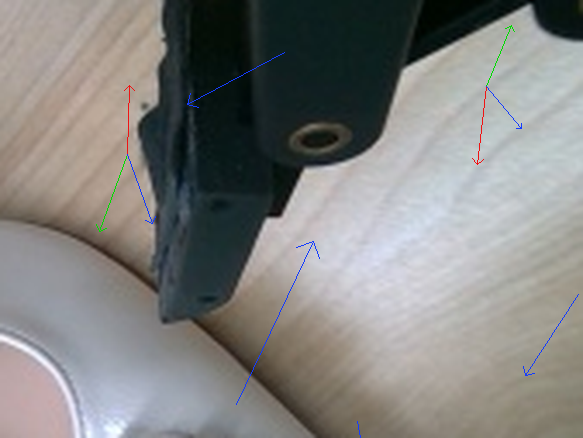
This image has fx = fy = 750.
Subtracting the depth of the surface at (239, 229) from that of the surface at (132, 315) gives seven centimetres.
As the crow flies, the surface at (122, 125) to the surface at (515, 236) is eight centimetres.
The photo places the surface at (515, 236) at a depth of fifteen centimetres.
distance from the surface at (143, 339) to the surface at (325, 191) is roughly five centimetres
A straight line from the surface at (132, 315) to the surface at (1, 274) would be three centimetres long.
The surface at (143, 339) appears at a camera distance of fifteen centimetres.
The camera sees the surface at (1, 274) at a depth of fifteen centimetres.
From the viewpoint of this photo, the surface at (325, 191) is sixteen centimetres away.
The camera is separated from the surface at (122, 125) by sixteen centimetres.
